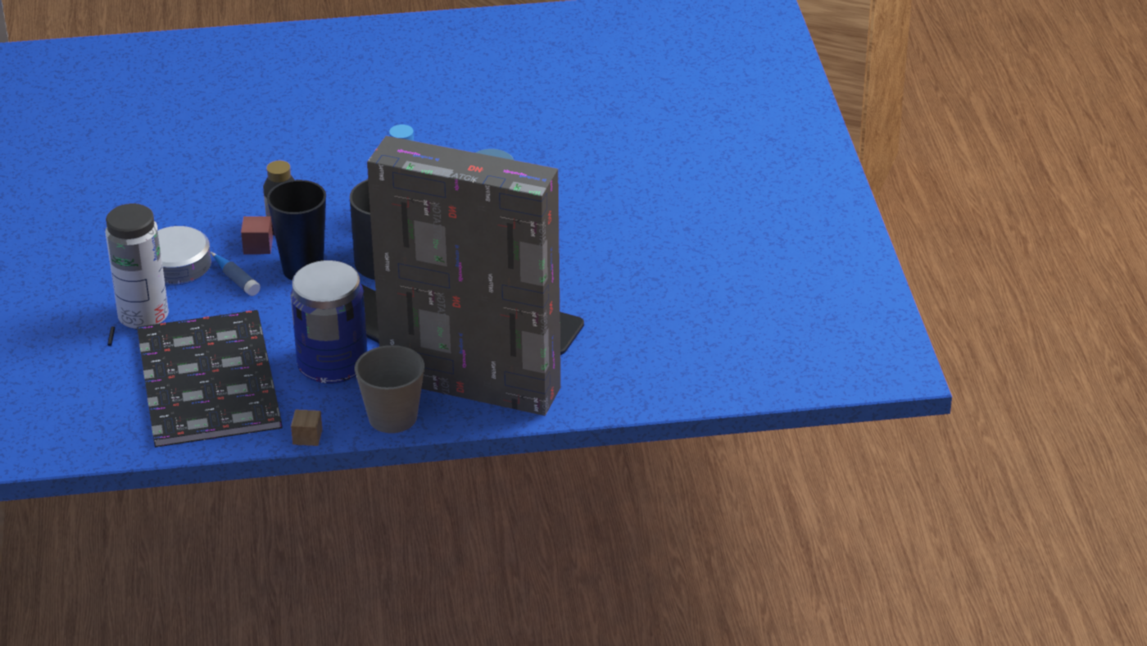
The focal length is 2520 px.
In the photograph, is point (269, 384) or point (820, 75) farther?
point (820, 75)

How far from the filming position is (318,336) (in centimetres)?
295.0

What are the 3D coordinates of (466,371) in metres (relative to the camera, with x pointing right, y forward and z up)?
(-0.125, 2.950, -0.057)

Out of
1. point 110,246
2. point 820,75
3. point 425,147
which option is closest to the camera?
point 425,147

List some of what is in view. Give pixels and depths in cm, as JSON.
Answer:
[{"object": "jar", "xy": [328, 320], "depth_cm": 293.5}, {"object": "marker", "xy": [238, 275], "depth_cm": 314.1}]

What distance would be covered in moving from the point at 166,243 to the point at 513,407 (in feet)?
1.73

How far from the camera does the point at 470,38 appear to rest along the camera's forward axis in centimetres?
361.1

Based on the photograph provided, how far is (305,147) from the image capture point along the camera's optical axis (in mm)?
3393

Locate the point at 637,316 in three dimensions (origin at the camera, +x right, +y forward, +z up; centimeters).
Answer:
(7.9, 310.0, 0.9)

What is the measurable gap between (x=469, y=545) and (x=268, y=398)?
0.80 m

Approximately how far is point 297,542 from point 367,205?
2.381ft

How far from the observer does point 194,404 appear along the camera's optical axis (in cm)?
295.3

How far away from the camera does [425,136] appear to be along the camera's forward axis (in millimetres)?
3413

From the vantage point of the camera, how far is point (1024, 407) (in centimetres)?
394.1

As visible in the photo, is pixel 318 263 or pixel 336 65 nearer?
pixel 318 263

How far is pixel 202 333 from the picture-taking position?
3.06 m

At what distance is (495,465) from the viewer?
12.603 ft

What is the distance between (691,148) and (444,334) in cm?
60.7
